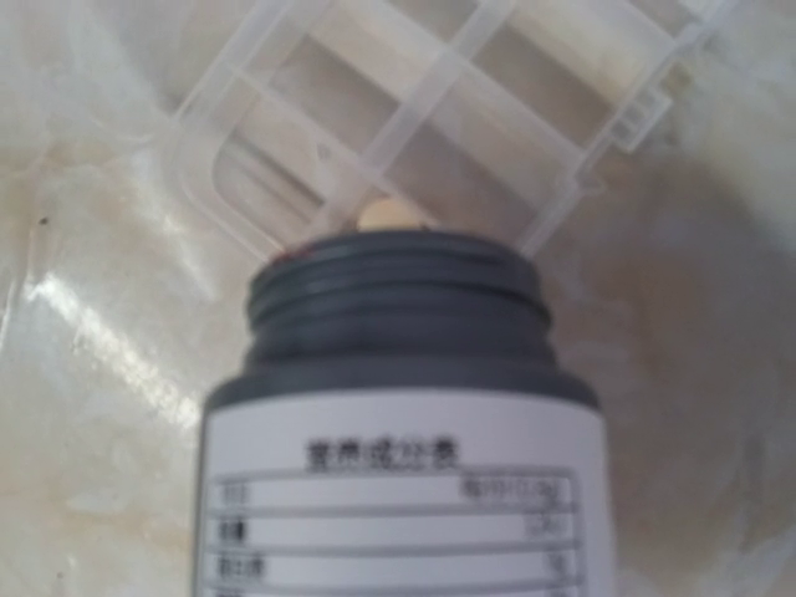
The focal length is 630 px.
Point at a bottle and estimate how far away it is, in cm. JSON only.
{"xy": [402, 444], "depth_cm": 5.7}
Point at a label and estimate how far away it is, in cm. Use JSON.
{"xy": [386, 491], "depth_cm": 5.5}
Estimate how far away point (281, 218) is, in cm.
13.1
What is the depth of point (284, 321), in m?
0.073
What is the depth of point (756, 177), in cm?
11.4
